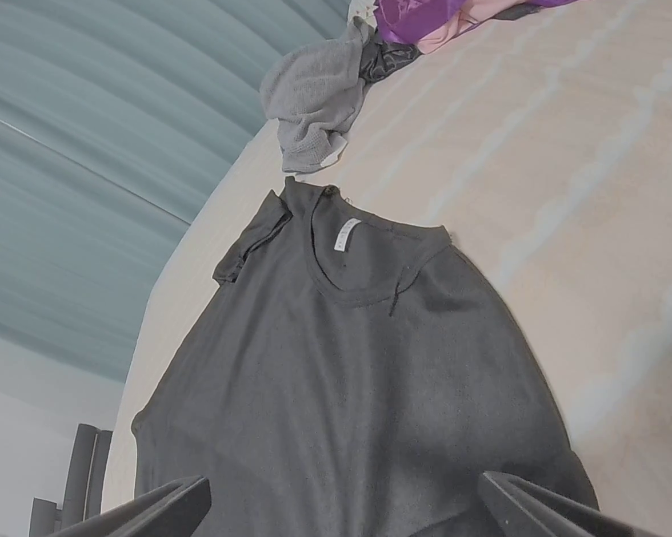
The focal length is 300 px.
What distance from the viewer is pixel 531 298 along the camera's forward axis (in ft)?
0.411

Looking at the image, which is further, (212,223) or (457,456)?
(212,223)

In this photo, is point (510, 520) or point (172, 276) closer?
point (510, 520)

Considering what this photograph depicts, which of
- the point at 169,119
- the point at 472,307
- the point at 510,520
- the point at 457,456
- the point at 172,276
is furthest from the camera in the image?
the point at 169,119

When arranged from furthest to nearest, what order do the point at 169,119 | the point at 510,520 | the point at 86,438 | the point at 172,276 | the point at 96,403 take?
the point at 96,403 > the point at 86,438 > the point at 169,119 > the point at 172,276 > the point at 510,520

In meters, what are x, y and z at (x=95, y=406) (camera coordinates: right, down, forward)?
(-1.927, 0.988, 1.752)

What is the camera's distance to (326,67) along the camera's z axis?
1.344ft

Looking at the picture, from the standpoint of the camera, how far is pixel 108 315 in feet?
5.711

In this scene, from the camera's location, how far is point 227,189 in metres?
0.949

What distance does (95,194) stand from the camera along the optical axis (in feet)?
4.407

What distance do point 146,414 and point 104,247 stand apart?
4.943 feet

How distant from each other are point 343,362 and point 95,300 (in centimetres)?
218.7

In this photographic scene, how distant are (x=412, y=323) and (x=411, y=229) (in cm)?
7.1

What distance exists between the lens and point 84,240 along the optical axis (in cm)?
143.9

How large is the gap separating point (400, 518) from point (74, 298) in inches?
91.44

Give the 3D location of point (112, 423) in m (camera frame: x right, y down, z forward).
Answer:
(-1.799, 1.135, 1.776)

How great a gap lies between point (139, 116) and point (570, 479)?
1.767m

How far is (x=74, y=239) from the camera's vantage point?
141.7 centimetres

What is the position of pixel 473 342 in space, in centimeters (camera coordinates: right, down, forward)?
(6.6, 3.3, 13.1)

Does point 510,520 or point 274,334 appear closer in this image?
point 510,520

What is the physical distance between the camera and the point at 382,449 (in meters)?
0.131

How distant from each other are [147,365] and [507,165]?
2.808ft

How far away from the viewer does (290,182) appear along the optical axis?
363 millimetres
